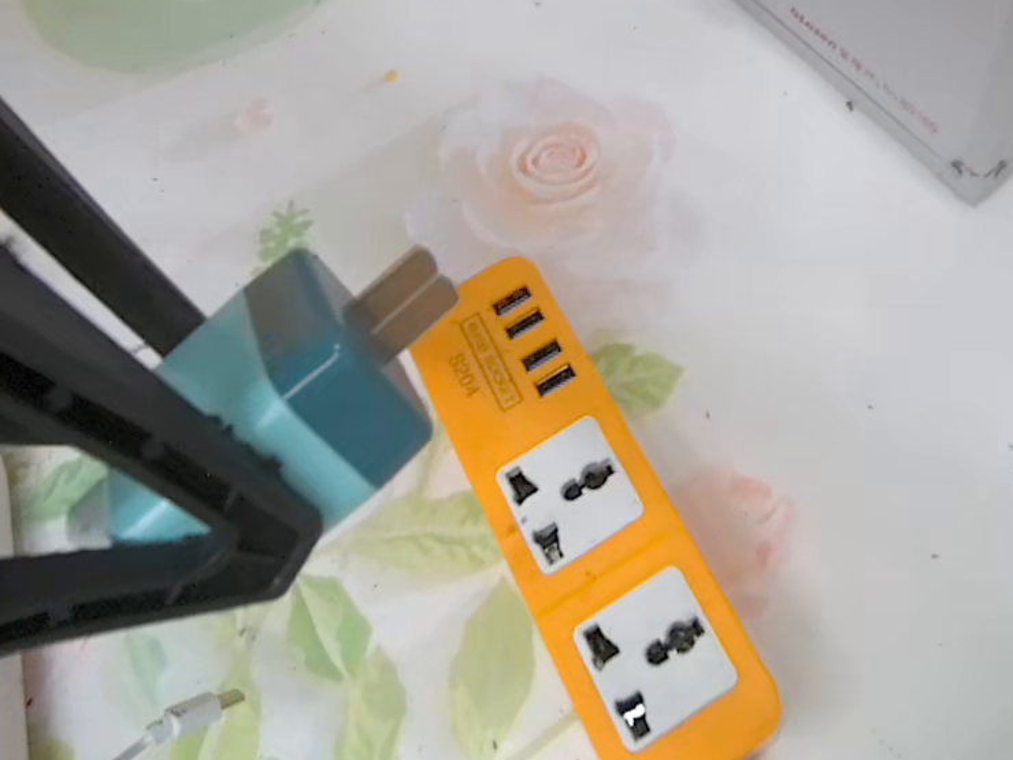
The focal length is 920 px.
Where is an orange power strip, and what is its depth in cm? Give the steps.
Position in the image: (650, 651)
Opposite edges: (512, 572), (665, 496)
Size in pixels = √((665 − 512)² + (572 − 496)²) = 171 px
True size ≈ 4.8 cm
Depth = focal length × true size ÷ size in pixels = 920 × 4.8 ÷ 171 = 25.8 cm
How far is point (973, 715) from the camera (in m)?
0.258
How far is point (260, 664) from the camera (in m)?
0.287
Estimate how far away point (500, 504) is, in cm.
26.9
